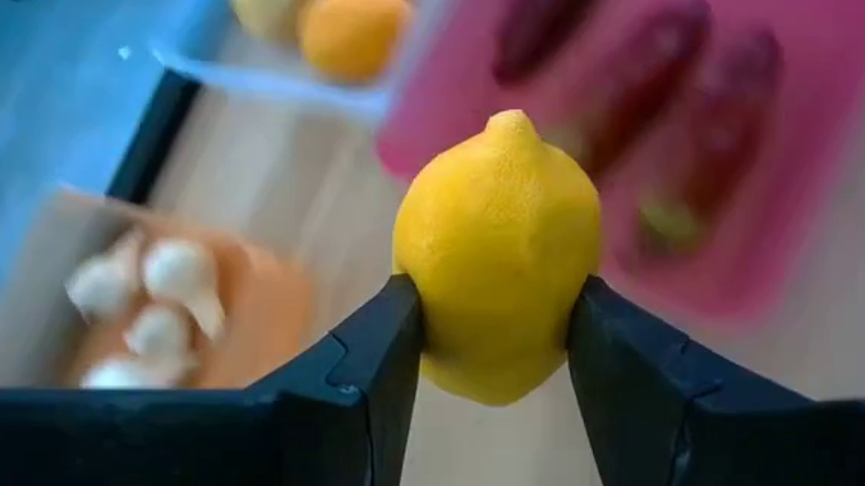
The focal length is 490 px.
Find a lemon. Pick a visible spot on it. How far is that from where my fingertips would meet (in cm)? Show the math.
Where the fingertips would meet: pixel (494, 303), depth ~ 11.0 cm
Lemon: pixel (497, 255), depth ~ 9.0 cm
Forward = object depth - fingertip depth = 9.0 - 11.0 = -2.0 cm
Right of the fingertips ~ -0.1 cm
Down from the fingertips ~ -1.2 cm
Distance = sqrt(forward**2 + right**2 + down**2) = sqrt((-2.0)**2 + (-0.1)**2 + (-1.2)**2) = 2.3 cm
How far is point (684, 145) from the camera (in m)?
0.232
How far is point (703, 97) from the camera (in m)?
0.240
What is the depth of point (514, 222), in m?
0.090
